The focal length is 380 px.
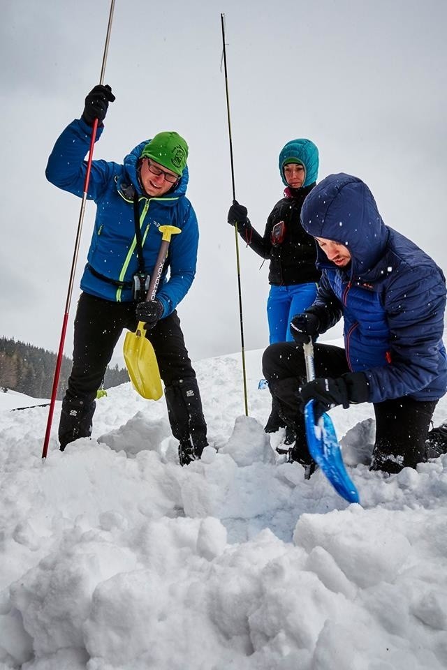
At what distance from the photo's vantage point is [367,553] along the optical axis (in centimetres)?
119

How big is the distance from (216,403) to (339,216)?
437cm

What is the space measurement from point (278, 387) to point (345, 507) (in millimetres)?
1007

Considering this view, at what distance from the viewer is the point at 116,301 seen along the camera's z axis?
9.81 feet

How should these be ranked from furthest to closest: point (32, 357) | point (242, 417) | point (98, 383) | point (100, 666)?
point (32, 357) → point (98, 383) → point (242, 417) → point (100, 666)

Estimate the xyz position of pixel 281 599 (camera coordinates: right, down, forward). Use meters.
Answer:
(0.16, 0.73, 1.04)

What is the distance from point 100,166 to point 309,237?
6.13 ft

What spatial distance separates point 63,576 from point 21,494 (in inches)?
36.2

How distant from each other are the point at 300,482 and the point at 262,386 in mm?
5081

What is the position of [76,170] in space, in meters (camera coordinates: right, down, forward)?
(-1.07, -1.20, 2.77)

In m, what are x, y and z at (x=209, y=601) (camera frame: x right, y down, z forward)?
(-0.04, 0.80, 1.14)

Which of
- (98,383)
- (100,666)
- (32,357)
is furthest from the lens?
(32,357)

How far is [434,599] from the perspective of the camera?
3.44ft

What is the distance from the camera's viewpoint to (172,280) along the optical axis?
10.3 feet

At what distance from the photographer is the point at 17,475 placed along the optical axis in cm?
206

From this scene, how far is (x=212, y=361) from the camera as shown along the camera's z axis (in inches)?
414

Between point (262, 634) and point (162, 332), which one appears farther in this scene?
point (162, 332)

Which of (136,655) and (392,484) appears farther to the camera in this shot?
(392,484)

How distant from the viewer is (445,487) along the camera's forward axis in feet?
6.62

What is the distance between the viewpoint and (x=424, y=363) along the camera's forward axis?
2.26 metres

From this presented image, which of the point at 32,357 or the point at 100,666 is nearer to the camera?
the point at 100,666

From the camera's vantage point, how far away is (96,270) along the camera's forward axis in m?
2.97

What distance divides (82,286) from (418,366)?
8.13ft
